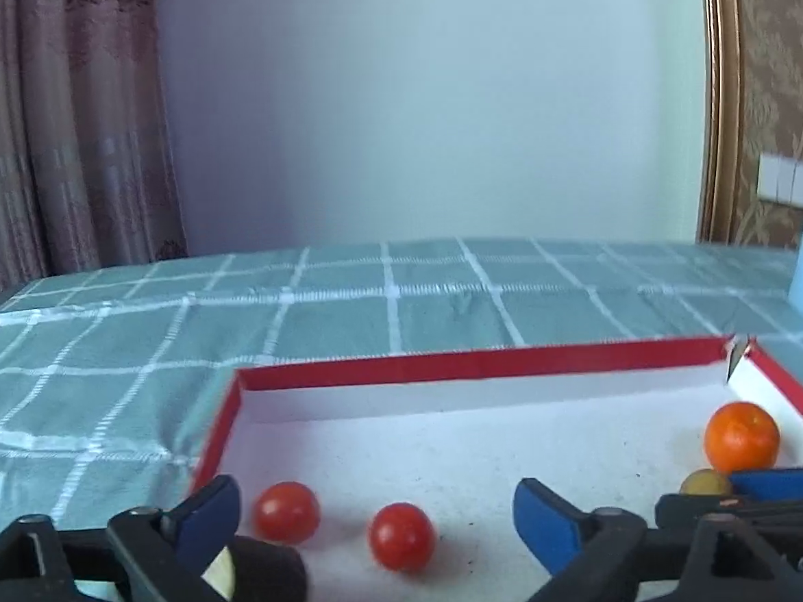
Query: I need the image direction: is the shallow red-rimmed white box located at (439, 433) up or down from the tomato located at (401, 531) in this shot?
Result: Up.
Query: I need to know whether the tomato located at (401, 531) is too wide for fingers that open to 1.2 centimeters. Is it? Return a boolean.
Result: True
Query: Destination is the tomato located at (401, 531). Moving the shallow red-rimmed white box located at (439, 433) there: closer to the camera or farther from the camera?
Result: Closer.
